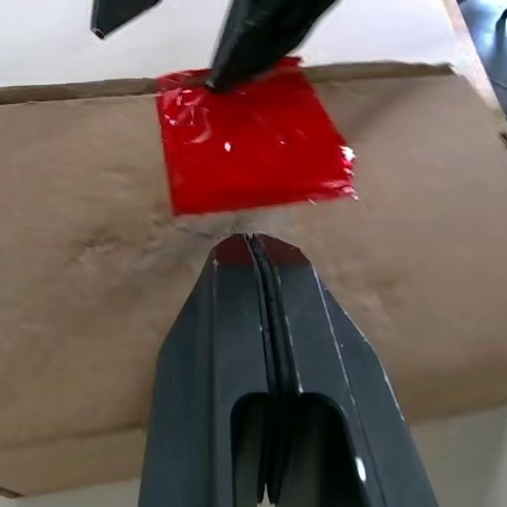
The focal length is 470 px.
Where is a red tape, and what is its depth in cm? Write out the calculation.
Location: (260, 145)
Endpoints: (163, 146), (333, 126)
Span in pixels = sqrt((333 - 163)**2 + (146 - 126)**2) = 171 px
Real span ~ 4.5 cm
Distance = focal length * real span / span in pixels = 470 * 4.5 / 171 = 12.4 cm
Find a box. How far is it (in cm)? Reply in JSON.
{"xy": [453, 264], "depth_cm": 10.6}
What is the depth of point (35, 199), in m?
0.11
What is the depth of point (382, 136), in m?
0.13
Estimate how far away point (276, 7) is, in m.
0.13
